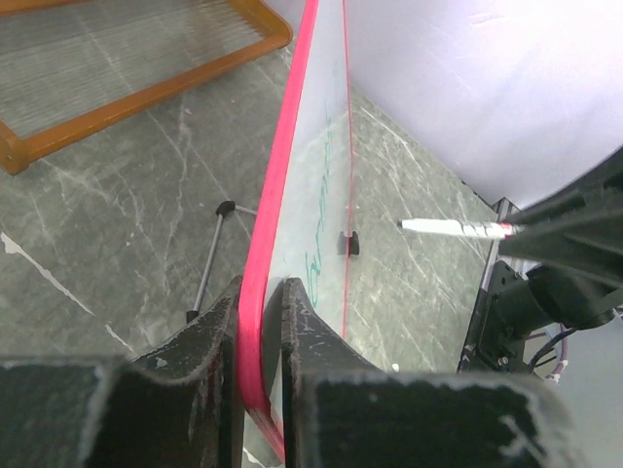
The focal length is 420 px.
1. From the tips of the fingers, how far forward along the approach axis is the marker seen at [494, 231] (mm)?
About 88 millimeters, forward only.
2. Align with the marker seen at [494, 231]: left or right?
Right, I think.
